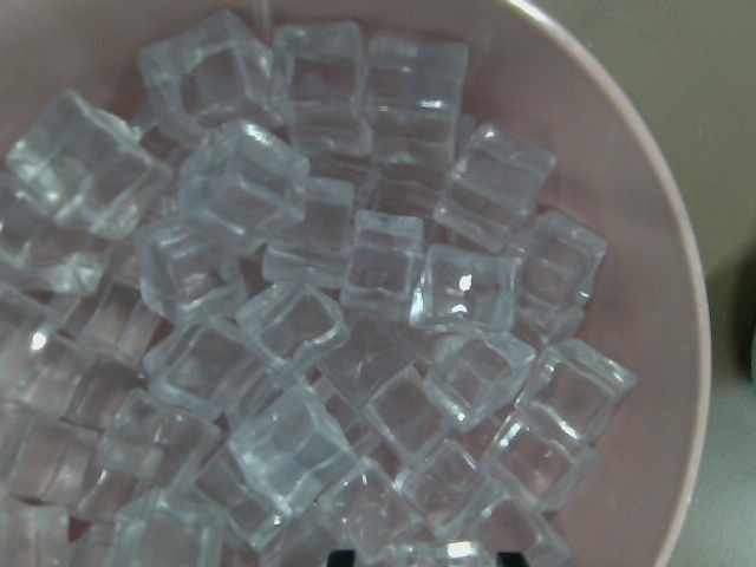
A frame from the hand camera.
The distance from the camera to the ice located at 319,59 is 12.3 centimeters.
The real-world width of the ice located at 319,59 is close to 2.1 centimeters.
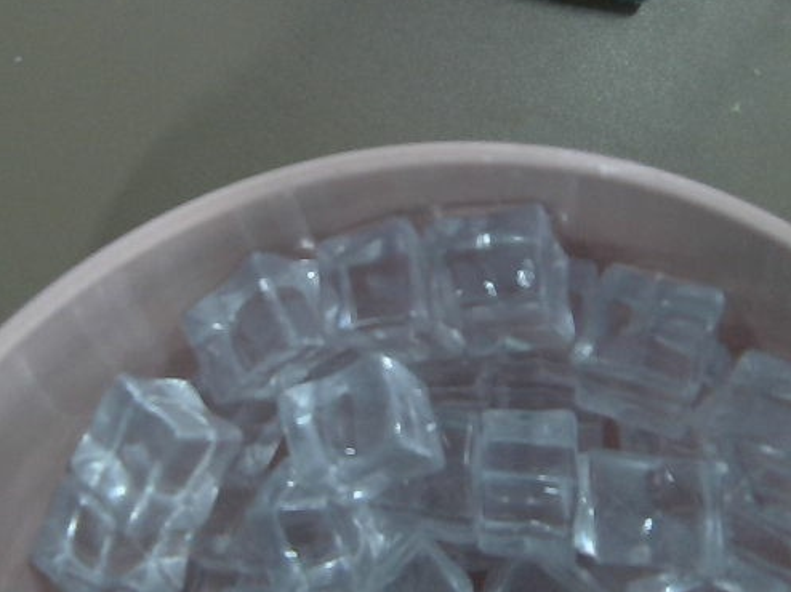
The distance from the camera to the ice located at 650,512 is 14.1 centimeters.
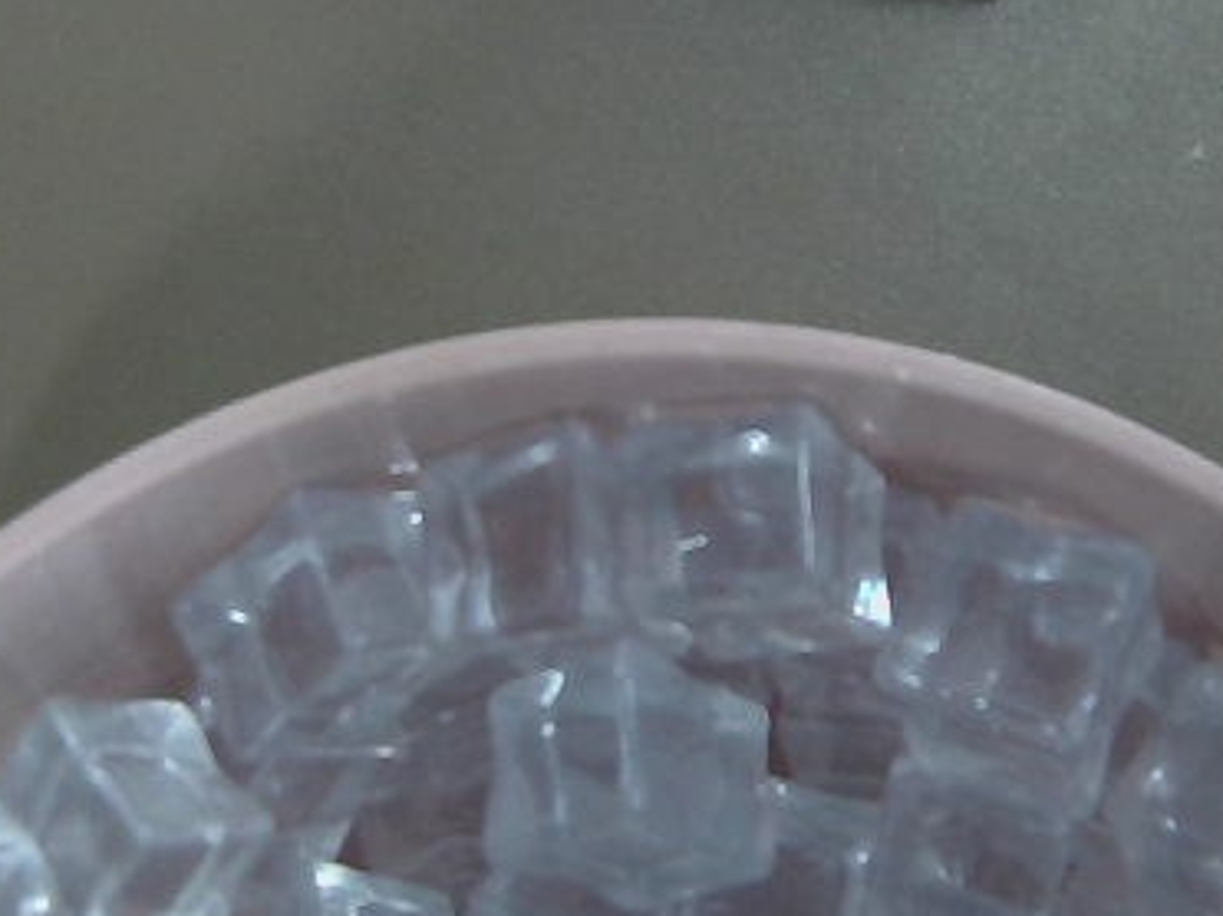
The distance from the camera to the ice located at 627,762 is 16.6 centimeters.
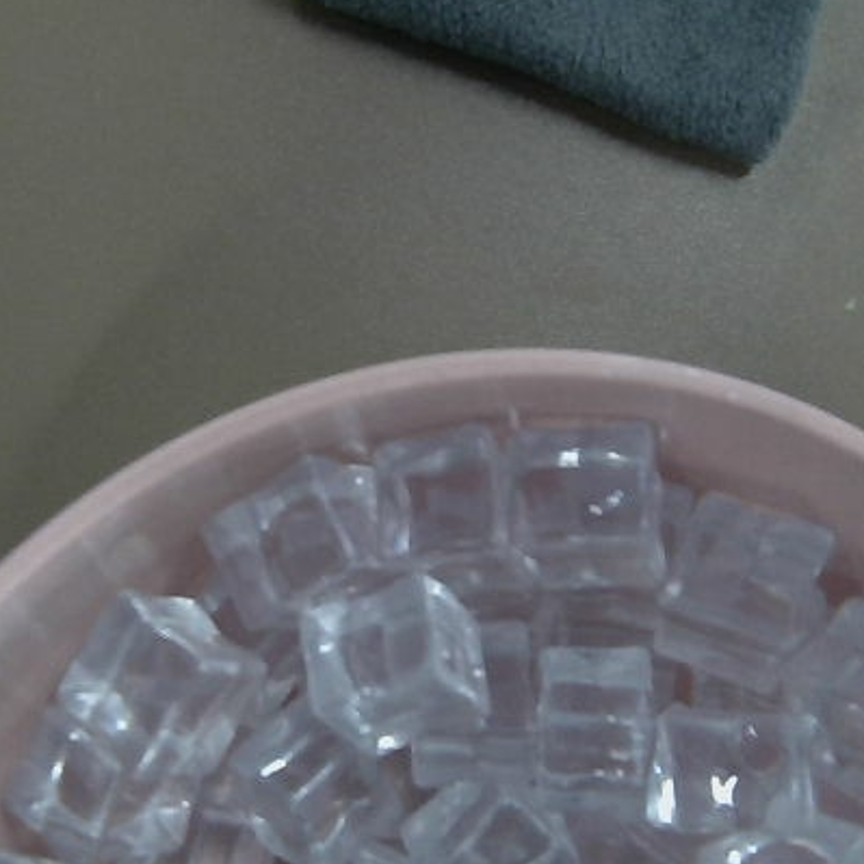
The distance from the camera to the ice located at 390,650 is 16.5 centimeters.
